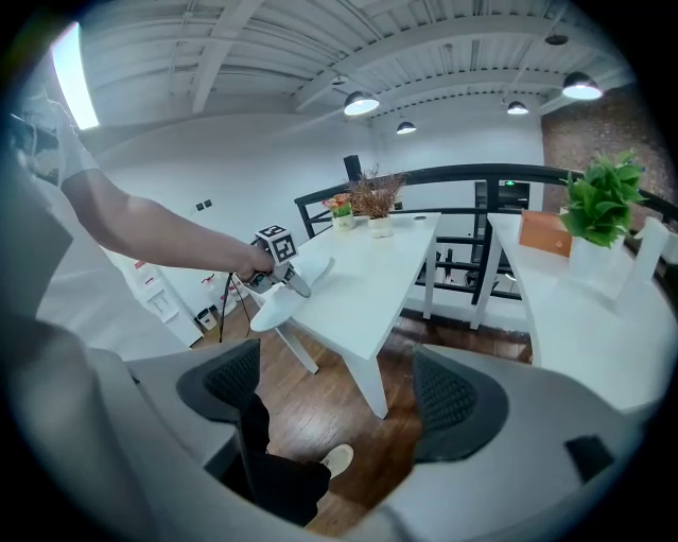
**How far does the camera sit from the slipper at [279, 300], in cm? Return JSON.**
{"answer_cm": 42.8}

**Which of these two is further from the camera: the spot at pixel [360, 224], the spot at pixel [198, 181]? Return JSON.**
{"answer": "spot at pixel [198, 181]"}

**depth from camera for the spot at pixel [429, 284]
Report lengths in cm. Return JSON.**
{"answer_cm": 101.3}

